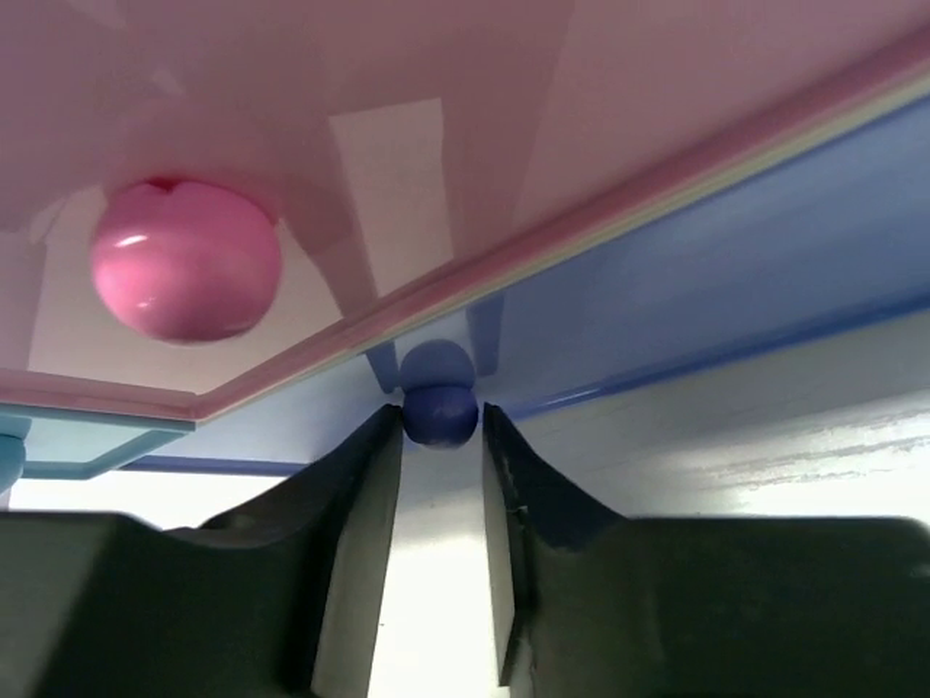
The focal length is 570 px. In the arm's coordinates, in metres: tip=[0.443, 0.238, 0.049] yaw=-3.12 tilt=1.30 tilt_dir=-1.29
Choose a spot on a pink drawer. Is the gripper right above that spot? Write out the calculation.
Pink drawer: at (480, 102)
Going straight down, the gripper lands at: (441, 421)
Offset right in the image ≈ 0.076 m
Offset up in the image ≈ 0.008 m
Image right, in the arm's axes = (cos(yaw), sin(yaw)) = (cos(-3.12), sin(-3.12)) = (-1.000, -0.022)
Image up, in the arm's axes = (-sin(yaw), cos(yaw)) = (0.022, -1.000)
Move = offset right · image right + offset up · image up = 0.076 · (-1.000, -0.022) + 0.008 · (0.022, -1.000) = (-0.076, -0.010) m
New position = tip + move = (0.443, 0.238) + (-0.076, -0.010) = (0.367, 0.228) m
Distance to move = √((-0.076)² + (-0.010)²) = 0.077 m
Lined up (within 0.02 m)? 0.077 ≥ 0.02, so no
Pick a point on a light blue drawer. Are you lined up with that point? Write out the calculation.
Light blue drawer: at (87, 444)
Going straight down, the gripper lands at: (441, 421)
Offset right in the image ≈ -0.070 m
Offset up in the image ≈ -0.006 m
Image right, in the arm's axes = (cos(yaw), sin(yaw)) = (cos(-3.12), sin(-3.12)) = (-1.000, -0.022)
Image up, in the arm's axes = (-sin(yaw), cos(yaw)) = (0.022, -1.000)
Move = offset right · image right + offset up · image up = -0.070 · (-1.000, -0.022) + (-0.006) · (0.022, -1.000) = (0.070, 0.008) m
New position = tip + move = (0.443, 0.238) + (0.070, 0.008) = (0.513, 0.246) m
Distance to move = √(0.070² + 0.008²) = 0.070 m
Lined up (within 0.02 m)? 0.070 ≥ 0.02, so no
